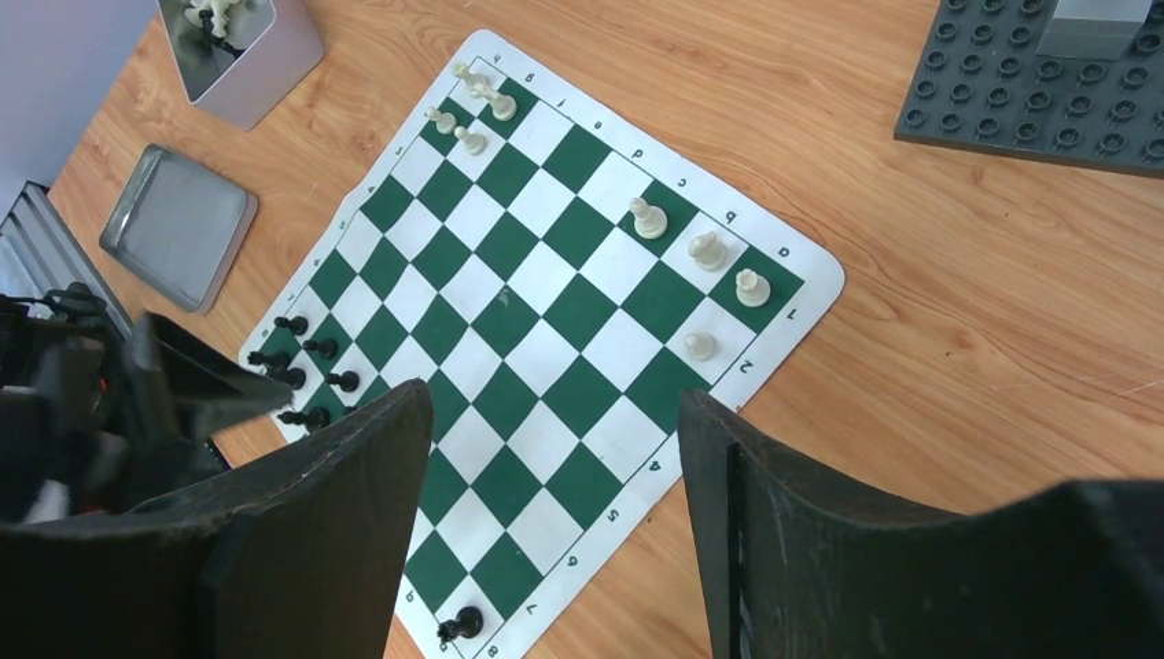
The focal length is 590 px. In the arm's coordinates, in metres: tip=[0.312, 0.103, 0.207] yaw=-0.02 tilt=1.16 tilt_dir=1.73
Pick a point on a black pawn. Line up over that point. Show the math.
Black pawn: pixel (463, 628)
Spot straight below the gripper: (699, 438)
Error right in the picture ~ -0.145 m
Error up in the picture ~ -0.108 m
Picture right, in the arm's axes = (cos(yaw), sin(yaw)) = (cos(-0.02), sin(-0.02)) = (1.000, -0.020)
Picture up, in the arm's axes = (-sin(yaw), cos(yaw)) = (0.020, 1.000)
Move = error right * picture right + error up * picture up = -0.145 * (1.000, -0.020) + (-0.108) * (0.020, 1.000) = (-0.147, -0.105) m
New position = tip + move = (0.312, 0.103) + (-0.147, -0.105) = (0.165, -0.002) m
Distance to move = sqrt((-0.147)**2 + (-0.105)**2) = 0.181 m
Already lined up (within 0.02 m)? 0.181 >= 0.02, so no
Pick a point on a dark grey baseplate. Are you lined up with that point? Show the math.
Dark grey baseplate: pixel (1008, 102)
Spot straight below the gripper: (699, 438)
Error right in the picture ~ 0.162 m
Error up in the picture ~ 0.156 m
Picture right, in the arm's axes = (cos(yaw), sin(yaw)) = (cos(-0.02), sin(-0.02)) = (1.000, -0.020)
Picture up, in the arm's axes = (-sin(yaw), cos(yaw)) = (0.020, 1.000)
Move = error right * picture right + error up * picture up = 0.162 * (1.000, -0.020) + 0.156 * (0.020, 1.000) = (0.165, 0.153) m
New position = tip + move = (0.312, 0.103) + (0.165, 0.153) = (0.477, 0.256) m
Distance to move = sqrt(0.165**2 + 0.153**2) = 0.225 m
Lined up (within 0.02 m)? 0.225 >= 0.02, so no
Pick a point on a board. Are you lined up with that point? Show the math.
Board: pixel (482, 282)
Spot straight below the gripper: (699, 438)
Error right in the picture ~ -0.141 m
Error up in the picture ~ 0.107 m
Picture right, in the arm's axes = (cos(yaw), sin(yaw)) = (cos(-0.02), sin(-0.02)) = (1.000, -0.020)
Picture up, in the arm's axes = (-sin(yaw), cos(yaw)) = (0.020, 1.000)
Move = error right * picture right + error up * picture up = -0.141 * (1.000, -0.020) + 0.107 * (0.020, 1.000) = (-0.139, 0.110) m
New position = tip + move = (0.312, 0.103) + (-0.139, 0.110) = (0.173, 0.213) m
Distance to move = sqrt((-0.139)**2 + 0.110**2) = 0.177 m
Lined up (within 0.02 m)? 0.177 >= 0.02, so no
